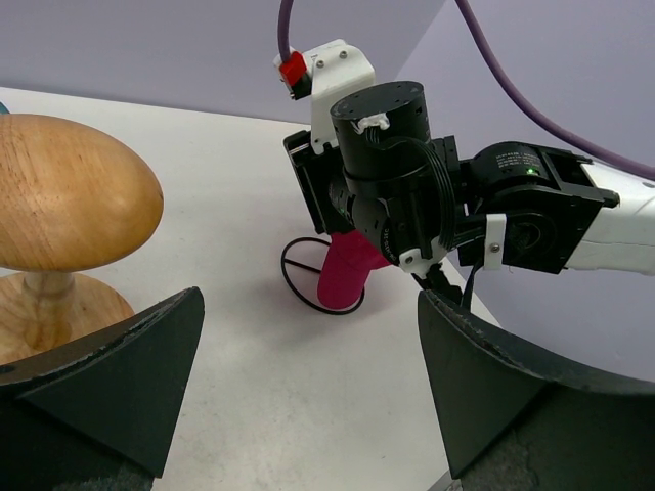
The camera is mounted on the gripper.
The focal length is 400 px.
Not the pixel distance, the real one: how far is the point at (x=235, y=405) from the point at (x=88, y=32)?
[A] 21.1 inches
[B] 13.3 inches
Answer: [A] 21.1 inches
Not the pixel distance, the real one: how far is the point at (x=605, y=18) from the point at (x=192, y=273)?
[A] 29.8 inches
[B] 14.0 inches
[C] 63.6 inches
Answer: [A] 29.8 inches
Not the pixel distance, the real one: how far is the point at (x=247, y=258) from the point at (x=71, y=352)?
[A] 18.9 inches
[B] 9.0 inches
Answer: [A] 18.9 inches
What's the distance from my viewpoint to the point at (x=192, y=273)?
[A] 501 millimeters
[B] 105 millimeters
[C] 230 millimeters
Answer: [A] 501 millimeters
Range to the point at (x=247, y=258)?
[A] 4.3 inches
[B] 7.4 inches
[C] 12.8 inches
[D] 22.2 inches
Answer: [D] 22.2 inches
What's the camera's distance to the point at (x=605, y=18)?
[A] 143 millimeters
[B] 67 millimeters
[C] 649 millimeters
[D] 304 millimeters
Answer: [C] 649 millimeters
